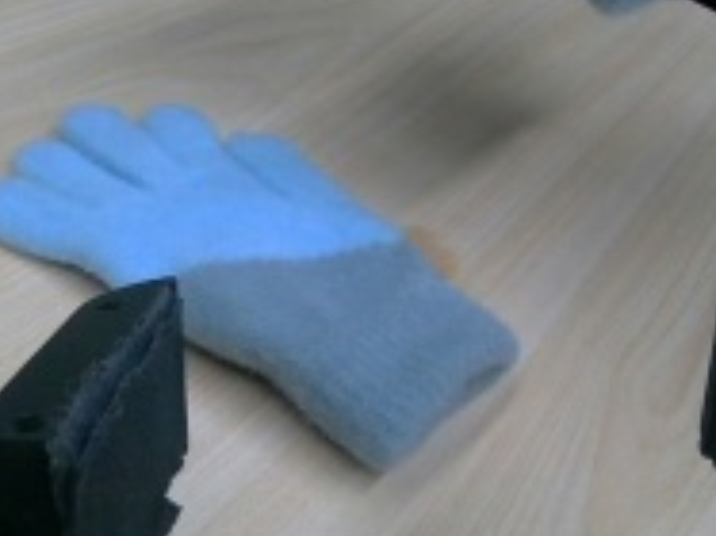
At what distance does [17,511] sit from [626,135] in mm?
290

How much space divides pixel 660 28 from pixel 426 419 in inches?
11.89

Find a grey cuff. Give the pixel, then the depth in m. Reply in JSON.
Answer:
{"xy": [235, 273], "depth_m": 0.195}

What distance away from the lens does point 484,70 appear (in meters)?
0.329

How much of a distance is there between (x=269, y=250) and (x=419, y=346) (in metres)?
0.046

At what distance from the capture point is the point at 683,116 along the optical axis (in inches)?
13.45

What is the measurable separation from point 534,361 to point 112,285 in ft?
0.352

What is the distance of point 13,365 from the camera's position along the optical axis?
17.9 cm

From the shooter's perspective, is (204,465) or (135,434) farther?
(204,465)

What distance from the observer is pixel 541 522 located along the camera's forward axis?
0.591 feet

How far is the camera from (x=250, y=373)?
0.629 feet

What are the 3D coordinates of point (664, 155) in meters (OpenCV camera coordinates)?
(0.117, -0.043, 0.315)

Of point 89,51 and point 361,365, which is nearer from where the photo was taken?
point 361,365

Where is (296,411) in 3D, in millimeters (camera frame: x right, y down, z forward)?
(-14, 32, 187)

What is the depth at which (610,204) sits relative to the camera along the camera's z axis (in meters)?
0.281

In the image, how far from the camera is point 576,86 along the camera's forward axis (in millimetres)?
337

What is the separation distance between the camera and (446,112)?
0.298 m

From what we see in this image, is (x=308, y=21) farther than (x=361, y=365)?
Yes
